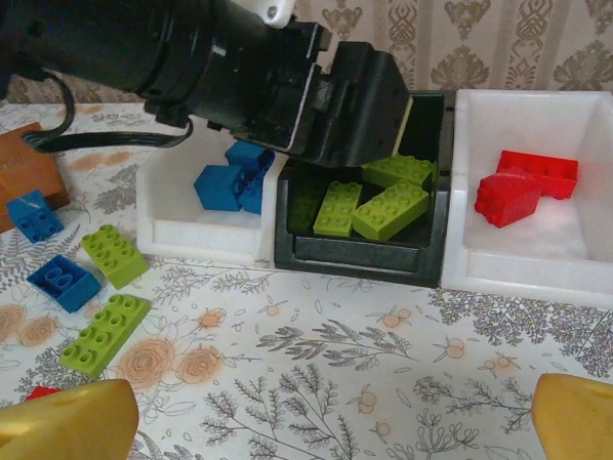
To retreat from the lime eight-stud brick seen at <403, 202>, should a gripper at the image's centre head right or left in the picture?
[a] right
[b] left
b
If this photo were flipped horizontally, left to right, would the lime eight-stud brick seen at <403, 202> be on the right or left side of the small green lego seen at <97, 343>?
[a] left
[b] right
a
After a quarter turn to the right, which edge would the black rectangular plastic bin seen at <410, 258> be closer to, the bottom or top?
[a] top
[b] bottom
b
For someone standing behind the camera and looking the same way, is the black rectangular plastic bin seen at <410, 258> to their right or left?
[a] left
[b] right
b
